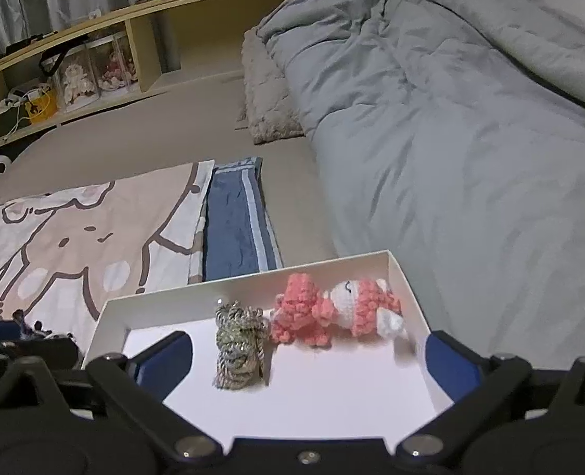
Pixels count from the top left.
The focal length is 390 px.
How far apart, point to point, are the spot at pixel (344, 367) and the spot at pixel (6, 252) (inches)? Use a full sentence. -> Between the spot at pixel (344, 367) and the spot at pixel (6, 252), the distance is 24.9in.
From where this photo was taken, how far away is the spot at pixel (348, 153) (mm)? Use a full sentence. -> The camera sees the spot at pixel (348, 153) at a depth of 518mm.
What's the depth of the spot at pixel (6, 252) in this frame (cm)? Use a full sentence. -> Relative to the camera, the spot at pixel (6, 252) sits at a depth of 57.3cm.
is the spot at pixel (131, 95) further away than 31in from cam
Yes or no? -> yes
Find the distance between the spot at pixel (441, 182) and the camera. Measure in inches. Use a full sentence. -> Looking through the camera, the spot at pixel (441, 182) is about 14.3in away.
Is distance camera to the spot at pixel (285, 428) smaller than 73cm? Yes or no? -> yes
